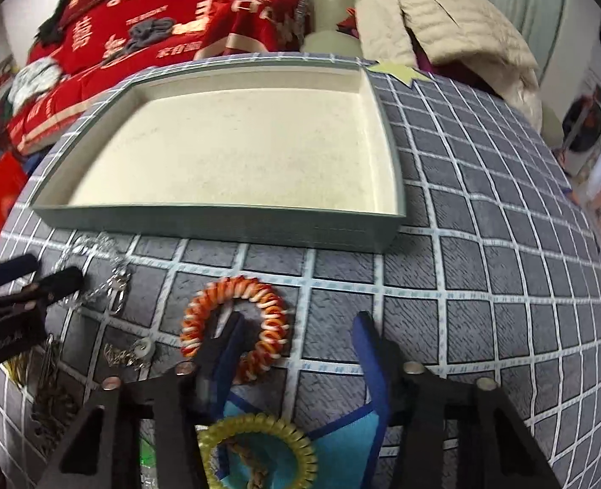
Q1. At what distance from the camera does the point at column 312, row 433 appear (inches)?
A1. 3.8

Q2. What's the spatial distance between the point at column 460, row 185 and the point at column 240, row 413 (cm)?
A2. 21.9

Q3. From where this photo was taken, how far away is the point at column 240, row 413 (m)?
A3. 0.101

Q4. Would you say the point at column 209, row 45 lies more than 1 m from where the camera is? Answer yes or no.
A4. no

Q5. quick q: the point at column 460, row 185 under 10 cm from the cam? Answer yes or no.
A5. no

